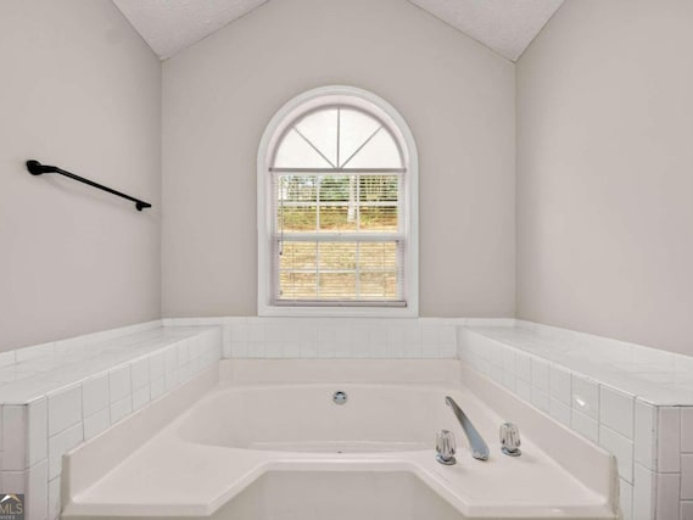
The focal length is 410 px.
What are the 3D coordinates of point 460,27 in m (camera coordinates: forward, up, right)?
(2.33, 1.30, 0.64)

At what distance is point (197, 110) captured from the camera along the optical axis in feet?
7.69

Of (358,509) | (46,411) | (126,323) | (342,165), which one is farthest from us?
(342,165)

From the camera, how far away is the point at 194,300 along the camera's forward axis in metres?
2.33

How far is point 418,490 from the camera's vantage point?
3.85 ft

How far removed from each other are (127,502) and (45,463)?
0.22 meters

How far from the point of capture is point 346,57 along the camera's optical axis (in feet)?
7.72

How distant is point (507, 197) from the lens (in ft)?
7.72

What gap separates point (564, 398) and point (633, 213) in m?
0.68

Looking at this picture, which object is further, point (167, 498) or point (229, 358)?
point (229, 358)

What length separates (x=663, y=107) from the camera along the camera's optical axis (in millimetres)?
1293

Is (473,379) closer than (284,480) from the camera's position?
No

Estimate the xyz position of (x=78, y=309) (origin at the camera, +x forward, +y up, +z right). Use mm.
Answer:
(1597, -196, -1051)

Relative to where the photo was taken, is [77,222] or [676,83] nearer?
[676,83]

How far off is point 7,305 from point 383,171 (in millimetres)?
1873

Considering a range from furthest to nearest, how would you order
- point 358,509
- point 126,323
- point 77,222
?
point 126,323 > point 77,222 > point 358,509

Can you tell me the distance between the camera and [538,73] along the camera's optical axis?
2111mm

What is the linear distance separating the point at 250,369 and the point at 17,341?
1145mm

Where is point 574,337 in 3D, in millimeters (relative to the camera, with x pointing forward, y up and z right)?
(1785, -331, 967)

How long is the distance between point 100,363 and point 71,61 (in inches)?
45.8

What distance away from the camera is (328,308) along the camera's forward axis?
2346 millimetres

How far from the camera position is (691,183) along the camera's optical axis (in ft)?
3.94

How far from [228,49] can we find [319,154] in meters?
0.78
